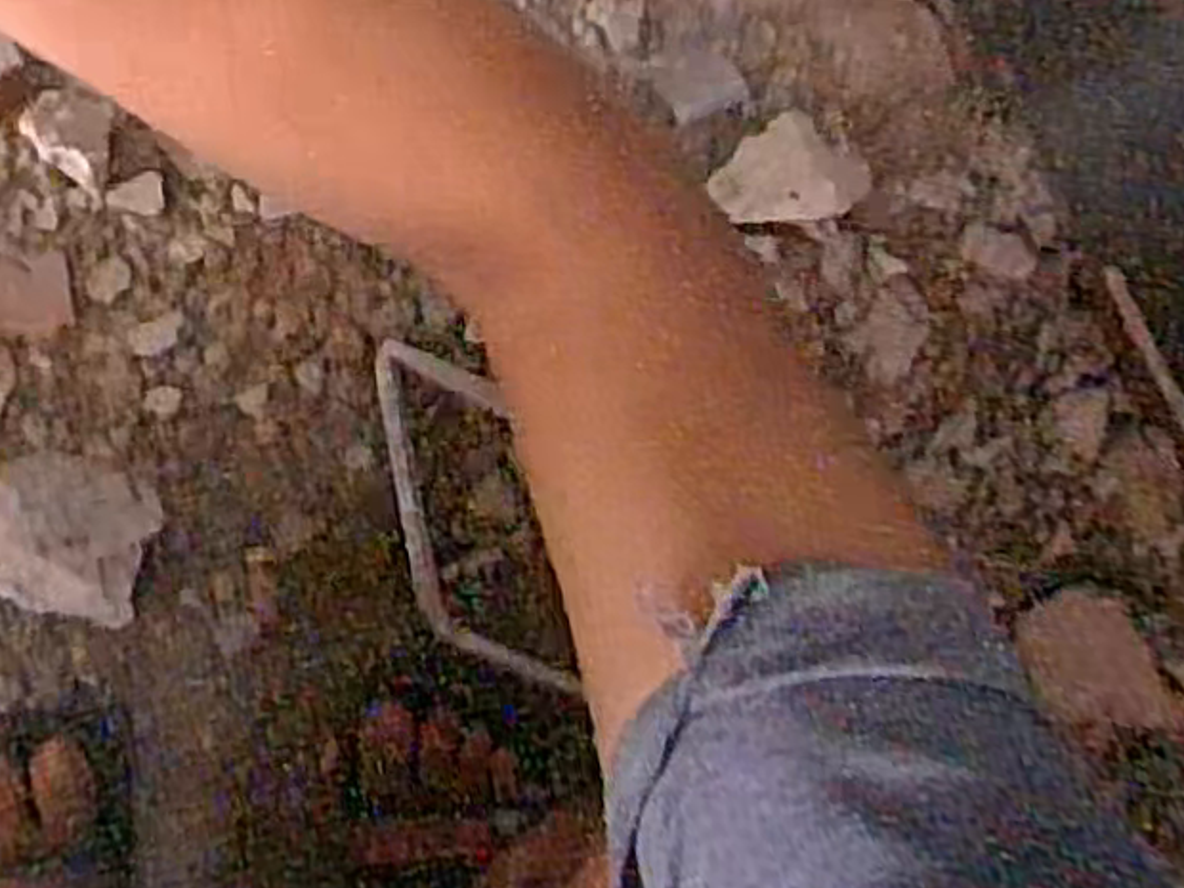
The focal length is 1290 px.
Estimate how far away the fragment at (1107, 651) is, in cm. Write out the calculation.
Edges: (1063, 589), (1137, 731)
Real size ≈ 8.5 cm
Size in pixels = √((1137 − 1063)² + (731 − 589)²) = 160 px
Distance from the camera = focal length × real size ÷ size in pixels = 1290 × 8.5 ÷ 160 = 68.5 cm
